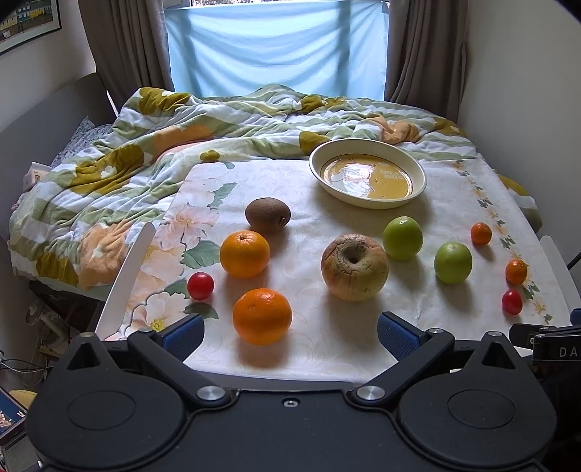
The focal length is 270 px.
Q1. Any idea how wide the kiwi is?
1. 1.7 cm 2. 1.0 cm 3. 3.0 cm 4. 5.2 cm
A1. 4

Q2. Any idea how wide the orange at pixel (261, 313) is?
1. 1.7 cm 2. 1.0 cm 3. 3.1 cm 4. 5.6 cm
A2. 4

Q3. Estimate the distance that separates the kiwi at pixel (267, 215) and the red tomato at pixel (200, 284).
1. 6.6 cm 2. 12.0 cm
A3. 2

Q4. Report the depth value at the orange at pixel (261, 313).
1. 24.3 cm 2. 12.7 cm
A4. 1

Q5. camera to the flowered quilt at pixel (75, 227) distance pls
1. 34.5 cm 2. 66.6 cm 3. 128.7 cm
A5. 2

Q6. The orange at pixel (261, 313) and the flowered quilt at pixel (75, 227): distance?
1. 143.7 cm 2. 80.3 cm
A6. 2

